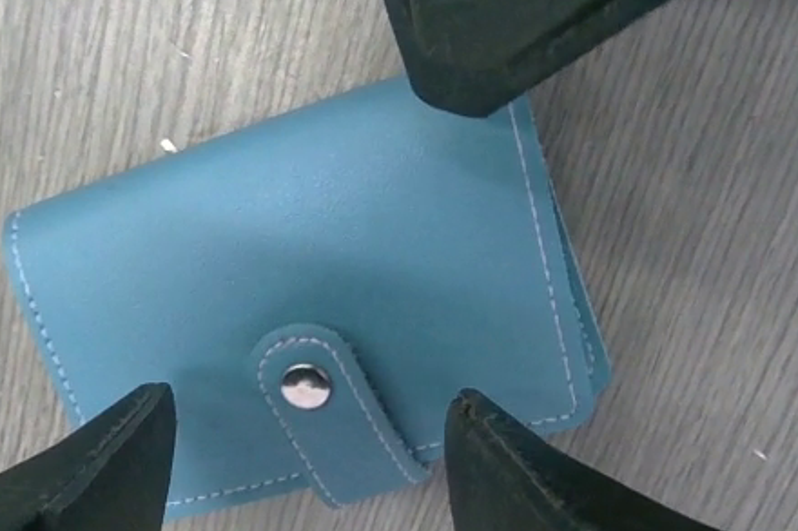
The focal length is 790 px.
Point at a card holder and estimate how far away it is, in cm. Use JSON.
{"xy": [320, 272], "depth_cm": 14.7}
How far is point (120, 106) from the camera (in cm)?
16.4
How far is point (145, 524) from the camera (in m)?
0.127
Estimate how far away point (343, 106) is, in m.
0.144
